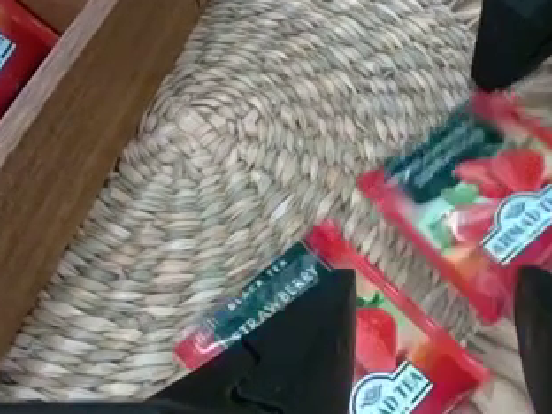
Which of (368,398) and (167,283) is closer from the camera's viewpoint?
(368,398)

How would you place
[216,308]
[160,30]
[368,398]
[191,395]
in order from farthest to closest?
[160,30] → [216,308] → [368,398] → [191,395]

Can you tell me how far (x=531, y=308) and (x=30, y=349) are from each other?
157 millimetres

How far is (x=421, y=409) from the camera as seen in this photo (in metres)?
0.170

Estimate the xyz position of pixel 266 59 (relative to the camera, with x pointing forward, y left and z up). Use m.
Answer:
(0.242, 0.003, 0.061)

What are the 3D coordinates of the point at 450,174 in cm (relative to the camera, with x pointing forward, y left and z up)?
(19.8, -6.2, 1.2)

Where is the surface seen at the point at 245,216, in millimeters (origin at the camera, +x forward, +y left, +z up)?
(209, 10, -3)

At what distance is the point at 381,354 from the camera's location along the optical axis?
18.0cm

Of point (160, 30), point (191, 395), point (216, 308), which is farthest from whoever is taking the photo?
point (160, 30)

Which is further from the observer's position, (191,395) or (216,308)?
(216,308)

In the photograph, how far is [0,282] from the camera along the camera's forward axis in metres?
0.177

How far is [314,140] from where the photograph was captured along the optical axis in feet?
0.731

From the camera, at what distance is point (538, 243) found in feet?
0.571

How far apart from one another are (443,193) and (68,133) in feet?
0.398

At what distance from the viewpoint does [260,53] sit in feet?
0.799

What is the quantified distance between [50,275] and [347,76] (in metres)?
0.131

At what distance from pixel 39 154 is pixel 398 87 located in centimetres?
13.4

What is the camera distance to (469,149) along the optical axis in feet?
0.659

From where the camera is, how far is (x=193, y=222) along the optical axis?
0.209m

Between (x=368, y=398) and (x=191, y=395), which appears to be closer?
(x=191, y=395)

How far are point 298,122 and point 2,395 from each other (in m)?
0.131

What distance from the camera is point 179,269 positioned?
0.201 m

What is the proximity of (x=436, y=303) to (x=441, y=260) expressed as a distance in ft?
0.054
